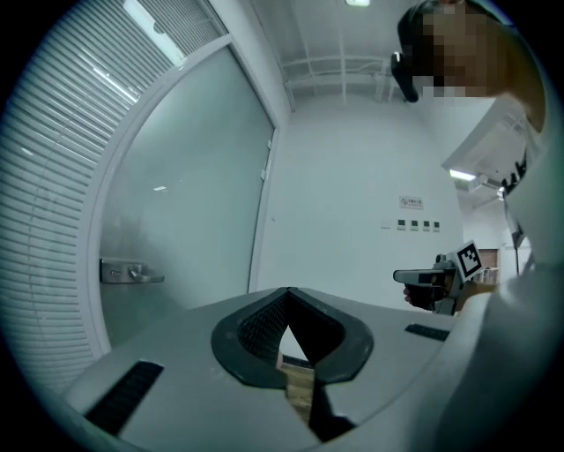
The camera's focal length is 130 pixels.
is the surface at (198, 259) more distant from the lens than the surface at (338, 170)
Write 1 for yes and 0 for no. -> 0
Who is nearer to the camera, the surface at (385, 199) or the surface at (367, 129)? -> the surface at (385, 199)
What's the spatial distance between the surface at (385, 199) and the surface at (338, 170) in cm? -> approx. 53.0 centimetres
